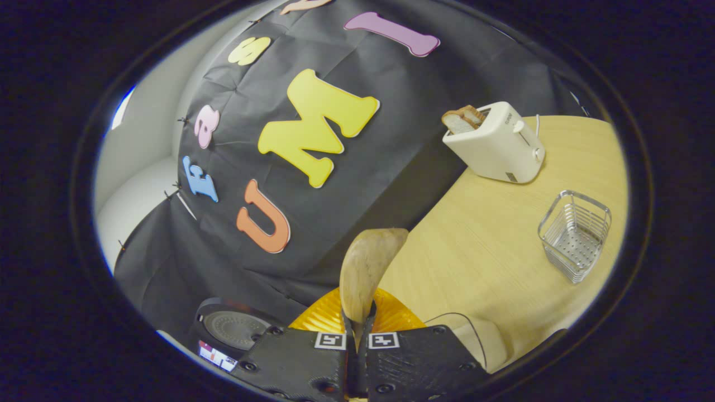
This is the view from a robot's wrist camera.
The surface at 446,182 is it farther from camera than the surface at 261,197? No.
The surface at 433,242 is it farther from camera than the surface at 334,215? No.
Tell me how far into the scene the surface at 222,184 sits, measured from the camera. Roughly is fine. 68 cm.
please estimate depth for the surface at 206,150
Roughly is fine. 60 cm.
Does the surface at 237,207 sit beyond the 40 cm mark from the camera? Yes.
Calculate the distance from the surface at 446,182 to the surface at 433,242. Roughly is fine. 23 cm.
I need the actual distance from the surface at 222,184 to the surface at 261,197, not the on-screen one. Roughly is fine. 25 cm.
